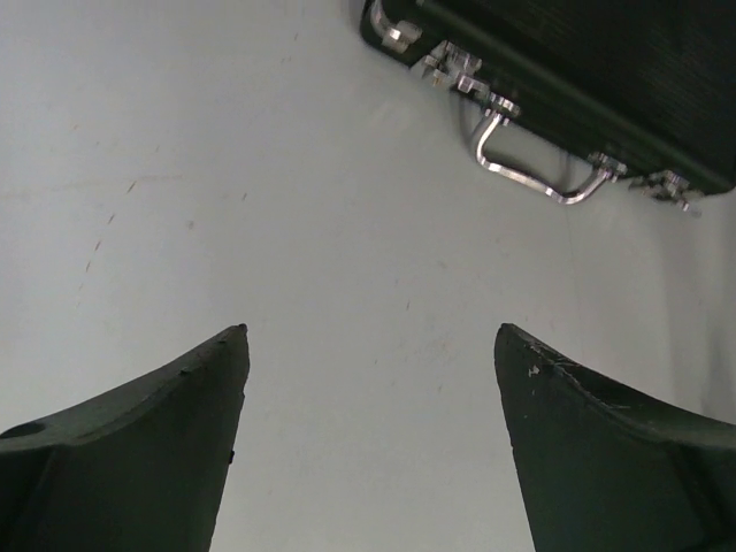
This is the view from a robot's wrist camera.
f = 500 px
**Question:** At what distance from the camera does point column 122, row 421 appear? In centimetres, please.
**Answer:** 8.1 centimetres.

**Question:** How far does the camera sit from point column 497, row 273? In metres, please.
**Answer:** 0.355 metres.

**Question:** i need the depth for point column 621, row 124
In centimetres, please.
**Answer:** 31.5 centimetres.

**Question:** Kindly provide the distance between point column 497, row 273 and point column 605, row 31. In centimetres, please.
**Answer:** 16.9 centimetres.

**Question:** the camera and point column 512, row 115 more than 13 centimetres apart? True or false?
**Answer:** True.

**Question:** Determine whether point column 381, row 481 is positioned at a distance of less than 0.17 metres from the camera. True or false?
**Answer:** False.

